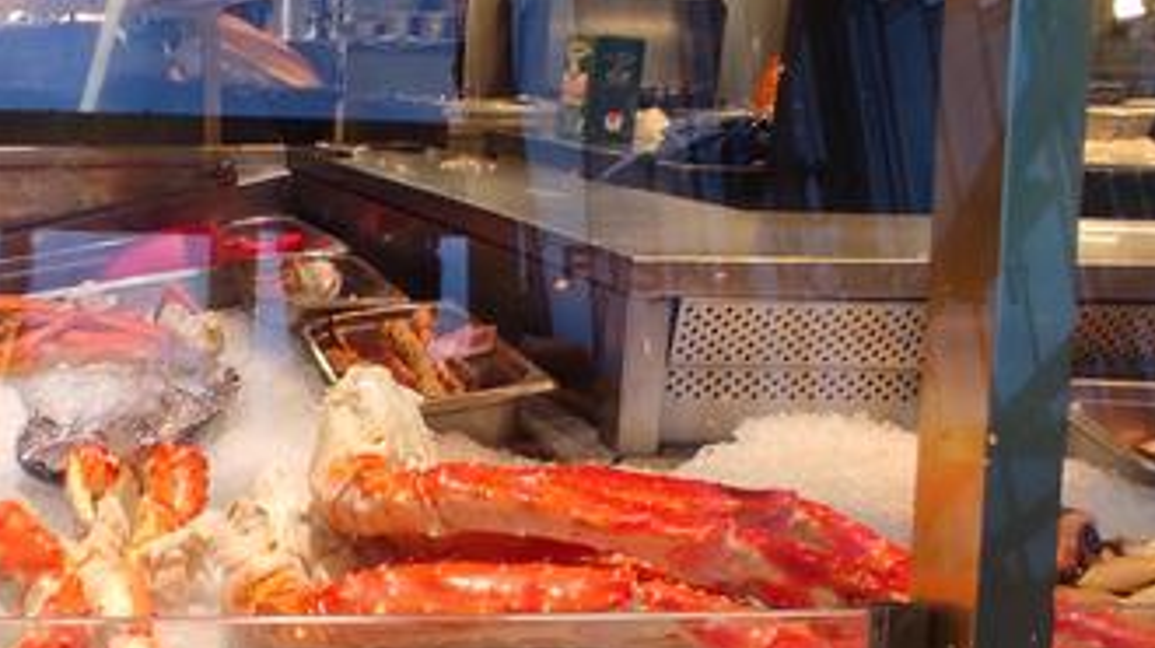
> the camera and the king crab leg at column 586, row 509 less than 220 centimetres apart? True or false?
true
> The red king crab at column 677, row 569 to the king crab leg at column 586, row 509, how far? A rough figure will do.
Straight line: 6 centimetres.
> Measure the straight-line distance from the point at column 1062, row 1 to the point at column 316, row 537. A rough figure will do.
Somewhere around 61 centimetres.
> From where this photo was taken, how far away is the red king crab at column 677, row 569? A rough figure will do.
Looks like 110 centimetres.
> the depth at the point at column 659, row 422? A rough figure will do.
Estimated at 154 centimetres.
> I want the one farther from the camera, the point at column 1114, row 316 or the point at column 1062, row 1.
The point at column 1114, row 316 is the farther one.
